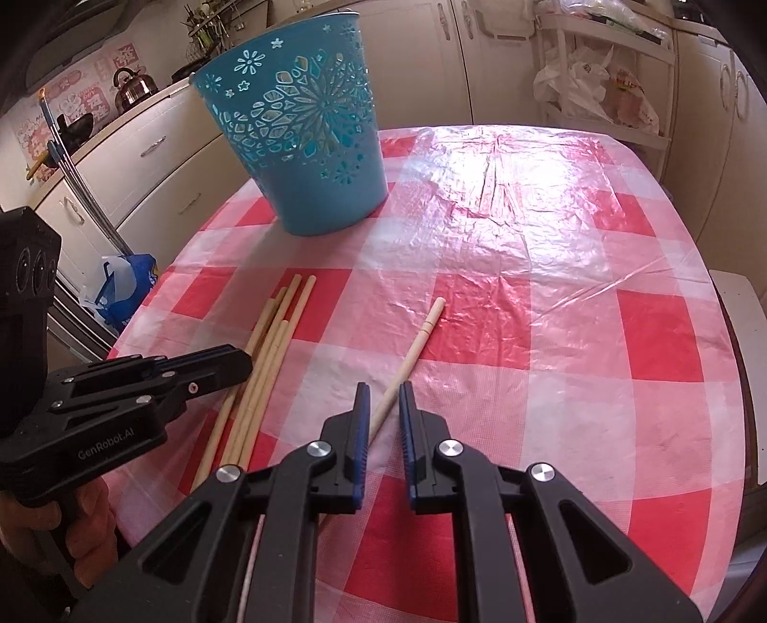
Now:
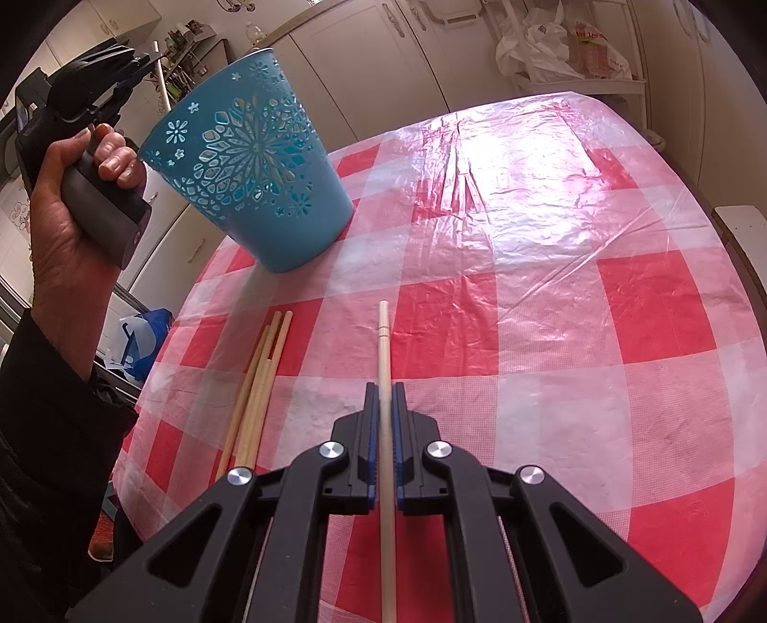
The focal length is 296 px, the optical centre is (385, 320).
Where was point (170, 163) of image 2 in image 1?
[229, 93]
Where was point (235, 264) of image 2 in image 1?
[247, 220]
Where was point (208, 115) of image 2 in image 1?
[289, 56]
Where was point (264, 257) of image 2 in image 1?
[289, 216]
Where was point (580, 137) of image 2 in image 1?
[611, 179]
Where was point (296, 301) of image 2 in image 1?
[320, 267]
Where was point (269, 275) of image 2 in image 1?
[287, 237]
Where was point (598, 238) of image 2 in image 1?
[619, 271]
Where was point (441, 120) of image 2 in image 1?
[481, 129]
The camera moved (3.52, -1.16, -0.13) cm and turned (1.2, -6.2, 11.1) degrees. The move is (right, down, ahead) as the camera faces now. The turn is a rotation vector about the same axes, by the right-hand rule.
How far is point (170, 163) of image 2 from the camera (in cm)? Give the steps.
Match in image 1: (229, 93)
Lens distortion: too large to triangulate
Depth by eye ≈ 13.2 cm
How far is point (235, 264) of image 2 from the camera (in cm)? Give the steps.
Match in image 1: (247, 220)
Lens distortion: too large to triangulate
Depth by eye ≈ 29.4 cm
